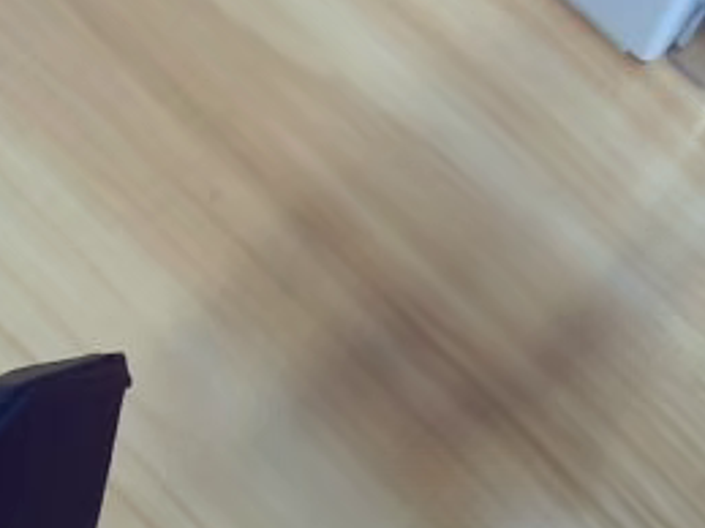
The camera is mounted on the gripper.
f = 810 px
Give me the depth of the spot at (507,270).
0.215 m
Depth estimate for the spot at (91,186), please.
0.231 m
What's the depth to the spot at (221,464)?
0.209 m
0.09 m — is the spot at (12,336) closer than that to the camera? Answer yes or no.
no
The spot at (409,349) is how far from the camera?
0.212 m
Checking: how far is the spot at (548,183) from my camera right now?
0.219 m
